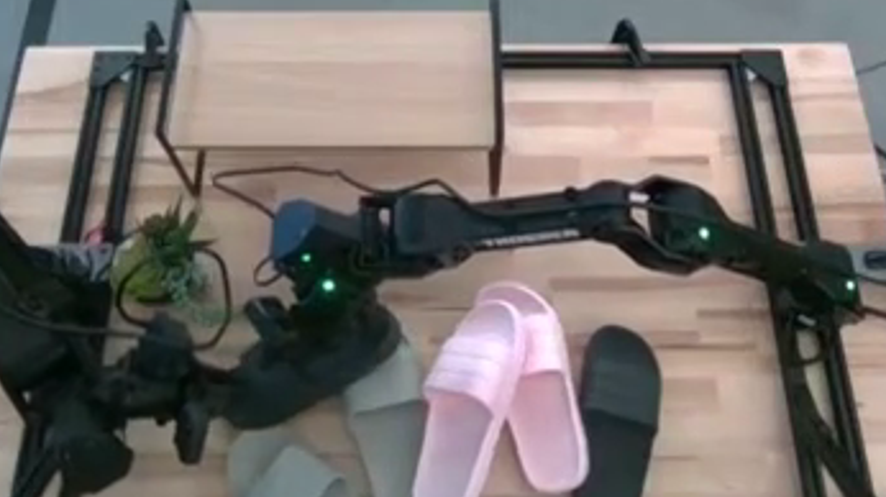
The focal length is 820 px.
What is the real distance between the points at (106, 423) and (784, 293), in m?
0.73
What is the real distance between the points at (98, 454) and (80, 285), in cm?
25.1
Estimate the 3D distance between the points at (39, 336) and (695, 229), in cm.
61.8
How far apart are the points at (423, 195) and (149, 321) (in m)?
0.32
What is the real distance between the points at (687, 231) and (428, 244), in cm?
24.1
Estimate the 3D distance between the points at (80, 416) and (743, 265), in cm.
66.1
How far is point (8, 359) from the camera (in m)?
0.75
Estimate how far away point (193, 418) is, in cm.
79.2
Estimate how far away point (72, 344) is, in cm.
77.3
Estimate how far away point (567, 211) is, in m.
0.75
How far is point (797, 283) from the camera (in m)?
0.89
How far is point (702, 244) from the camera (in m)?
0.76
